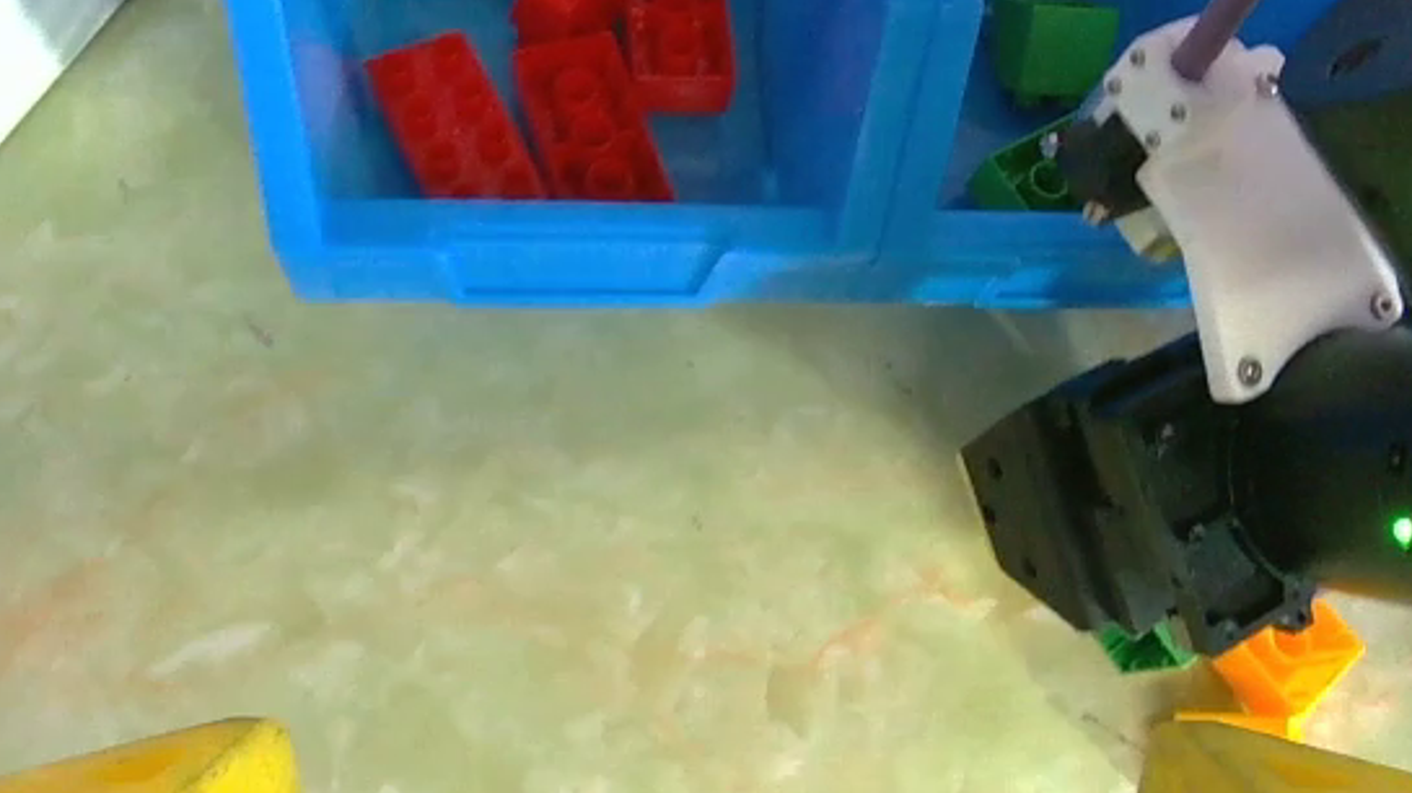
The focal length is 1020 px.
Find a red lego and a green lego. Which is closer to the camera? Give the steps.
Red lego: pixel (597, 156), depth ≈ 30.0 cm
Green lego: pixel (1053, 42), depth ≈ 34.0 cm
Comparison: 30.0 < 34.0
Closer: red lego
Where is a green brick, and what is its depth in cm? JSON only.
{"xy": [1019, 177], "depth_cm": 32.6}
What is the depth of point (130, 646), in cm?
26.1
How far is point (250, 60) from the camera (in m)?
0.214
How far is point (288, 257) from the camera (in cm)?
24.4
